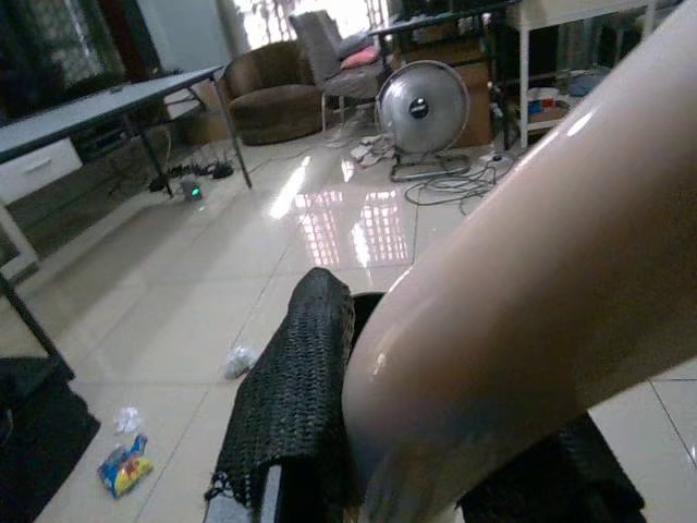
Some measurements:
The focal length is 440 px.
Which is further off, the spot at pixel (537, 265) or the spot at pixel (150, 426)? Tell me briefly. My answer is the spot at pixel (150, 426).
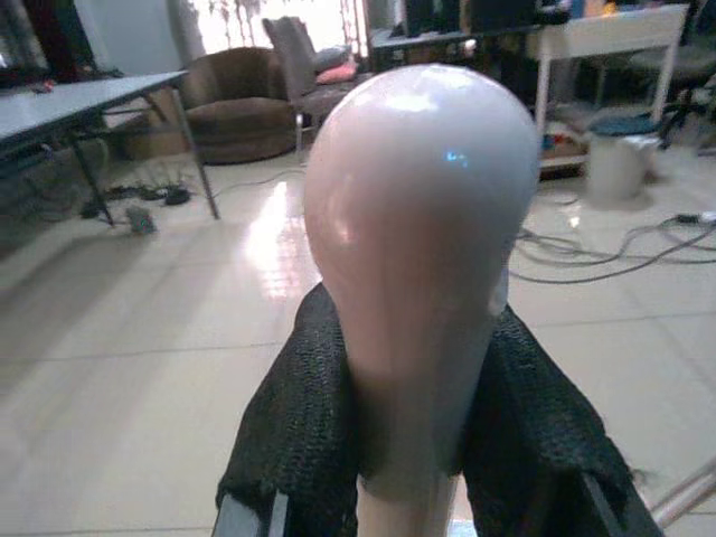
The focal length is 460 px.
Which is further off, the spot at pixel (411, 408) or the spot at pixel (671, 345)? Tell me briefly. My answer is the spot at pixel (671, 345).
